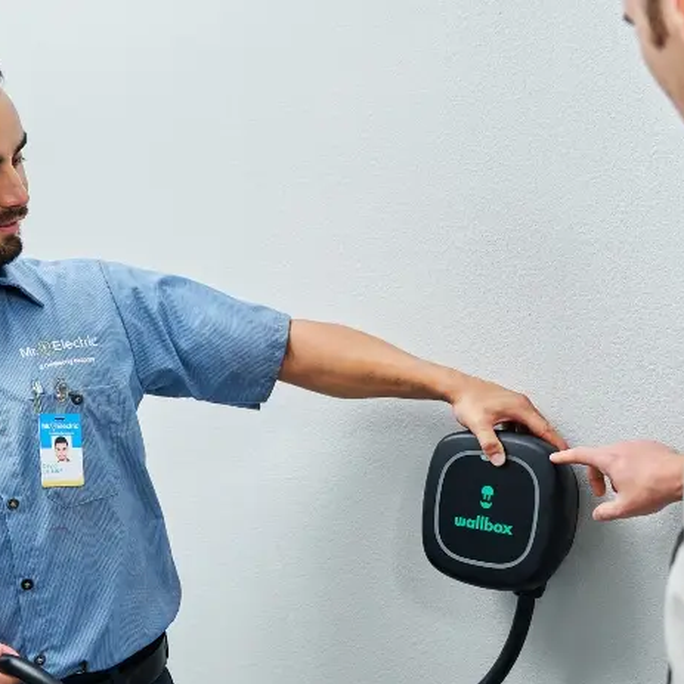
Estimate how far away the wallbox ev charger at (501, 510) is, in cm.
106.2
